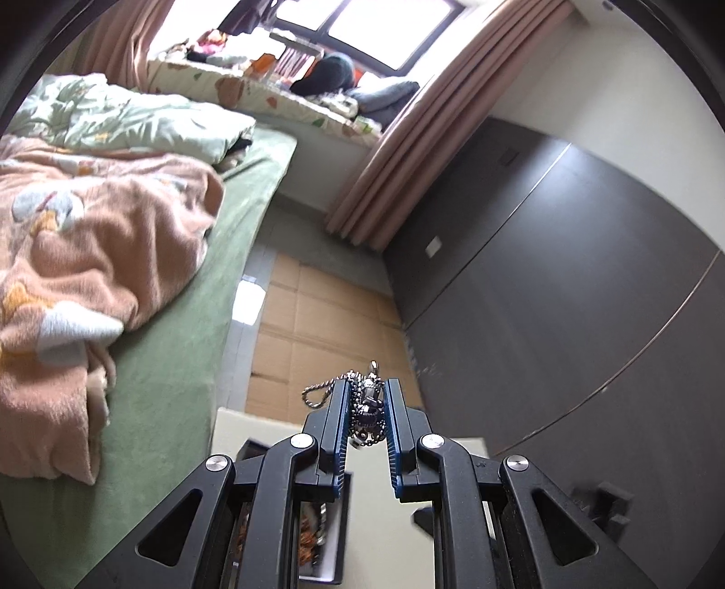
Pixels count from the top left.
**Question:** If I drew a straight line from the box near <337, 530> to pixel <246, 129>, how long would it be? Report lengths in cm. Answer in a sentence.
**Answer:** Pixel <246, 129> lies at a distance from the box near <337, 530> of about 91.9 centimeters.

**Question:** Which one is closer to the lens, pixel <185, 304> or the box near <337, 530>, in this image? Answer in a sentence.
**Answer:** Between pixel <185, 304> and the box near <337, 530>, the lens is nearest to the box near <337, 530>.

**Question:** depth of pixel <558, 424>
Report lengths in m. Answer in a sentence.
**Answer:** From the viewpoint of this photo, pixel <558, 424> is 0.582 meters away.

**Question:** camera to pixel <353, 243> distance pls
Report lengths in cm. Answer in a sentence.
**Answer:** The z-distance from the camera to pixel <353, 243> is 161.0 centimeters.

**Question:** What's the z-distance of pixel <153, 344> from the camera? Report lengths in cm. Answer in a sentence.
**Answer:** The distance from the camera to pixel <153, 344> is 24.7 centimeters.

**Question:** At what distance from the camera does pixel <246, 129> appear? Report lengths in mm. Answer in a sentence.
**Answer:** Measured from the camera, pixel <246, 129> is 634 millimeters away.

